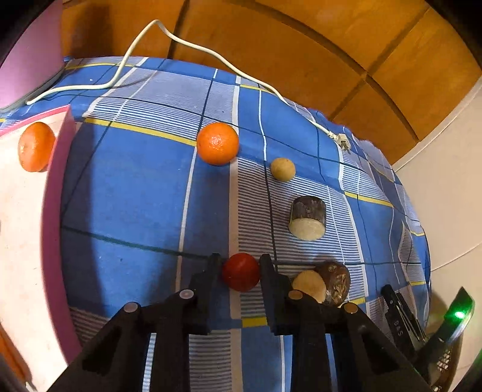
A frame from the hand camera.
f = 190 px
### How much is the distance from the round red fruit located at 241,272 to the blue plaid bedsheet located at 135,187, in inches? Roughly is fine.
4 inches

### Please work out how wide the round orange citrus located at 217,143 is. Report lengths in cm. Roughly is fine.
4 centimetres

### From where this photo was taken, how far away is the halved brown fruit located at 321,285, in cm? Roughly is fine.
12 centimetres

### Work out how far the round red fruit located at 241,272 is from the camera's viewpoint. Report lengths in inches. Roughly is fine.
4 inches

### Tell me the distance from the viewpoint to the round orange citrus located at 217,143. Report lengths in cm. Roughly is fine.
14 centimetres

